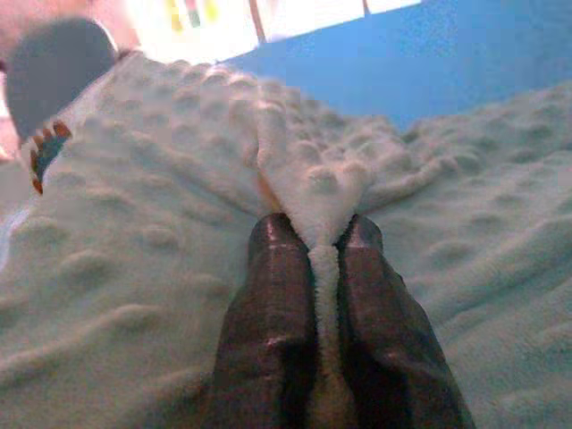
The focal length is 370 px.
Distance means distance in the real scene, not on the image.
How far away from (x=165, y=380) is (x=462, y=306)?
0.066 m

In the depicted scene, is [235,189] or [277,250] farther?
[235,189]

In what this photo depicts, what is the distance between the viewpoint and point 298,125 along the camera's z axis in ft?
0.432

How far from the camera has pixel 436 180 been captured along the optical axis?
129 millimetres

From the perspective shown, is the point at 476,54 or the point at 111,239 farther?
the point at 476,54

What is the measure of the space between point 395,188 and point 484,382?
6.6cm

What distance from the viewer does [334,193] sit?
90 millimetres

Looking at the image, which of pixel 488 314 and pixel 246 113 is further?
pixel 246 113

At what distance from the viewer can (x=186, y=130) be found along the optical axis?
133 mm

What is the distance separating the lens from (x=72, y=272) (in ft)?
0.249

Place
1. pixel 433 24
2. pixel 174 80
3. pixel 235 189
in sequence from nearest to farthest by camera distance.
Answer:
pixel 235 189 → pixel 174 80 → pixel 433 24

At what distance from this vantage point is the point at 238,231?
0.339ft

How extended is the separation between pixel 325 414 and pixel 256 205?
0.061 meters

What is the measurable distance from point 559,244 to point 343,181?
54 millimetres

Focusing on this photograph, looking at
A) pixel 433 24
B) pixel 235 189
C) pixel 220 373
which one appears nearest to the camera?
pixel 220 373

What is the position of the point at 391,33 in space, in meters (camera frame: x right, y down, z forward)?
(0.091, -0.162, 0.326)

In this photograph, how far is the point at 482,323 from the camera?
79 mm

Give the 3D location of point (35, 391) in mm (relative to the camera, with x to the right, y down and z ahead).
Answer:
(-44, 31, 61)

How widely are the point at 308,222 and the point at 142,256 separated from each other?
41 mm

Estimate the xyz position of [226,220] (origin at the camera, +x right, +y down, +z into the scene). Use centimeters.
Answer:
(-1.9, 0.2, 10.6)

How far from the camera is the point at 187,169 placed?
4.59 inches

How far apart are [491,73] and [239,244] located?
331mm

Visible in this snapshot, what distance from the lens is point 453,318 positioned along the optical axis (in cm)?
8.2
